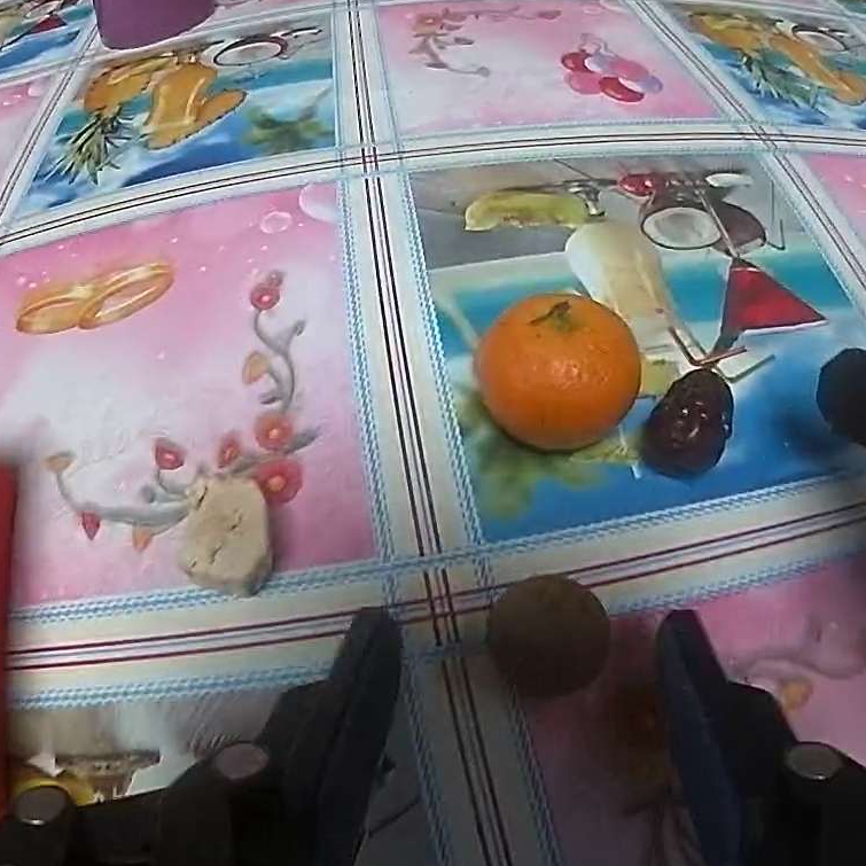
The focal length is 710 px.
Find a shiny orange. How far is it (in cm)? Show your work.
Position in the image: (558, 367)
Opposite edges: (485, 407), (631, 334)
Span in pixels = √((631 − 485)² + (407 − 334)²) = 163 px
True span ≈ 3.5 cm
Distance from the camera = focal length × true span / span in pixels = 710 × 3.5 / 163 = 15.2 cm
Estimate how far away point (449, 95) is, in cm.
24.5
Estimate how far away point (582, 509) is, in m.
0.16
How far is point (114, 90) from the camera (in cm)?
24.7
